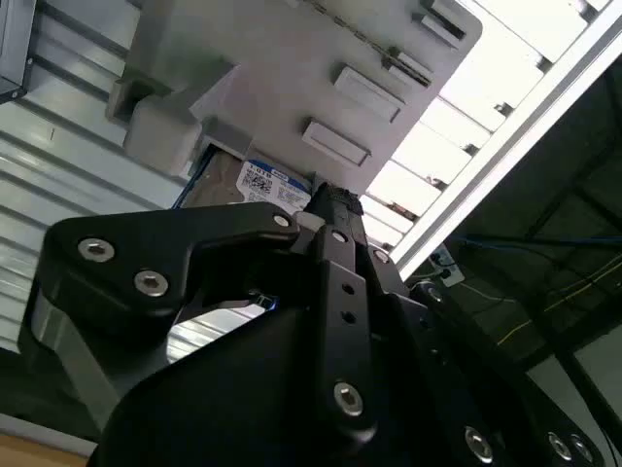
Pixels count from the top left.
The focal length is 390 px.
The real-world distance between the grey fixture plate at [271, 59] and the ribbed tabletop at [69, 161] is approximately 20.5 cm.
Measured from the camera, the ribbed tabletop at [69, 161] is 34.3 cm away.
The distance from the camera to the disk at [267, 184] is 28.7 cm.
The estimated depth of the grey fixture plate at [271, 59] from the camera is 28.7 cm.
